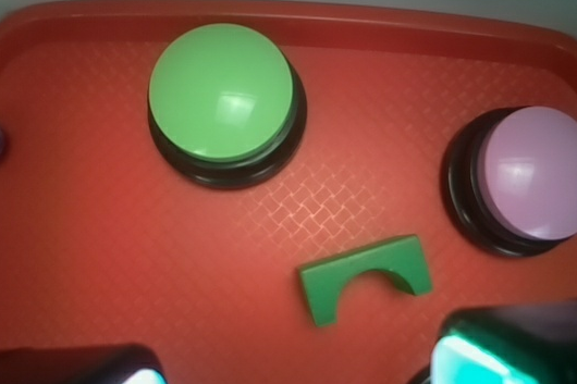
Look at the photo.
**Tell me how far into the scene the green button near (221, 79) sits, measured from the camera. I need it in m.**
0.169 m

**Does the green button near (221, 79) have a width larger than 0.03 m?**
Yes

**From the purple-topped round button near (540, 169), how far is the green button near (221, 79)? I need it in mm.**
164 mm

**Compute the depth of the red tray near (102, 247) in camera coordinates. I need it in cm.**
19.5 cm

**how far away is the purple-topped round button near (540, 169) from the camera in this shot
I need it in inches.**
6.9 in

